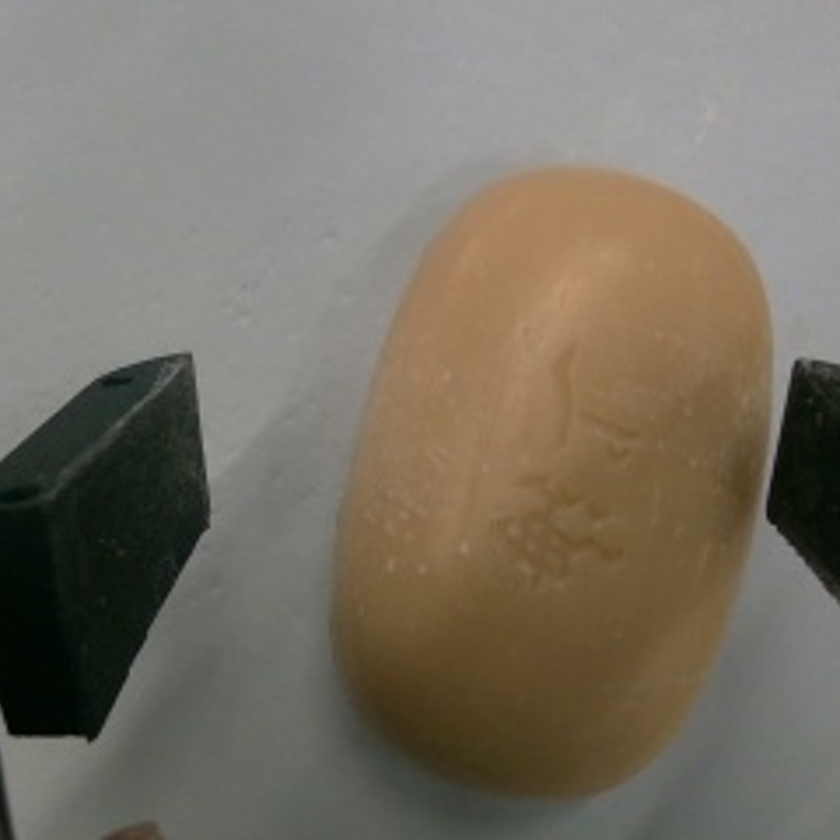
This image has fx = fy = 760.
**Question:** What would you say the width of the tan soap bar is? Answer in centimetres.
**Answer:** around 5.5 cm

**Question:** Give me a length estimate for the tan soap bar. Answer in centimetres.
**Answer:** around 9.2 cm

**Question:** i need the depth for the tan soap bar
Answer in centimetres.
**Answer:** around 10.1 cm

